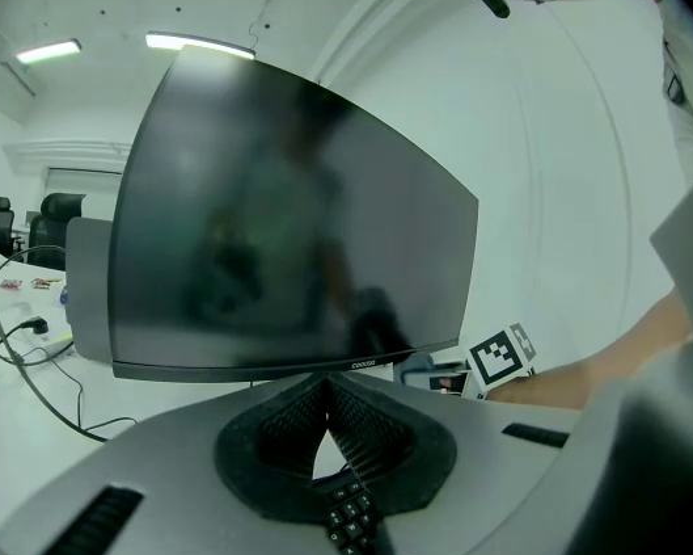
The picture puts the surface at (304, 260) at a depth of 20.9 centimeters.
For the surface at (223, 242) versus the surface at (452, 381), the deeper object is the surface at (452, 381).
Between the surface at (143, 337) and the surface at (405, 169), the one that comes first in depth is the surface at (143, 337).
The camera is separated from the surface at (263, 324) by 19.2 centimeters.
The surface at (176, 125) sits 11.7 centimeters from the camera.
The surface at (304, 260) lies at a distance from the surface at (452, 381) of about 26.2 centimeters.
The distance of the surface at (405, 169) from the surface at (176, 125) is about 29.6 centimeters.
